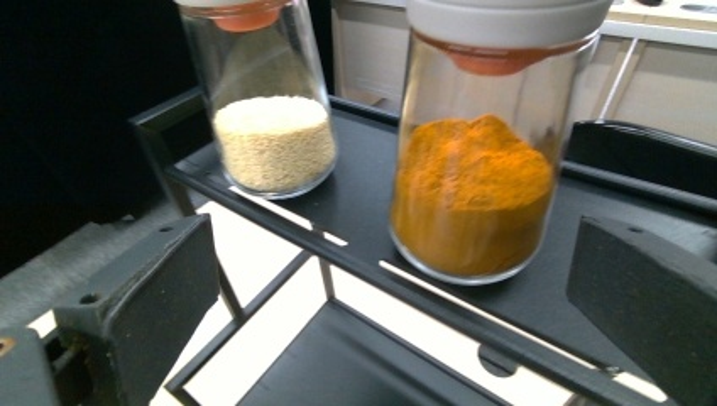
Comparing the orange-powder jar @ [482, 185] and the spot at pixel [616, 76], the smaller distance from the camera belongs to the orange-powder jar @ [482, 185].
The vector from the spot at pixel [572, 181] to the orange-powder jar @ [482, 185] has a length of 102 mm.
Between the spot at pixel [695, 132] and the spot at pixel [357, 197], the object deeper in the scene is the spot at pixel [695, 132].
By my estimate, the spot at pixel [159, 300] is 69 mm from the camera.
The camera is separated from the spot at pixel [572, 181] by 193 mm.
Relative to the camera, the spot at pixel [352, 156] sits at a depth of 220 mm.
